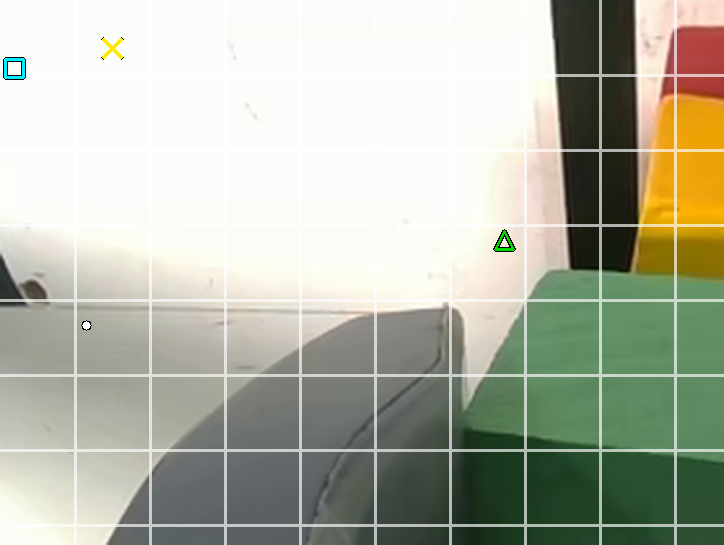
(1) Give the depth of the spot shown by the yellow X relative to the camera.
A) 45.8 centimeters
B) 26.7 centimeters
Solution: B
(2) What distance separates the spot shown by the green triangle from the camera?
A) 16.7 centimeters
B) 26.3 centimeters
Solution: B
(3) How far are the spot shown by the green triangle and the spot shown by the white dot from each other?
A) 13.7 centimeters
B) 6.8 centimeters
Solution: A
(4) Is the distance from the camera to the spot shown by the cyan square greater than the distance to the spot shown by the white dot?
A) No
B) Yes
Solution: A
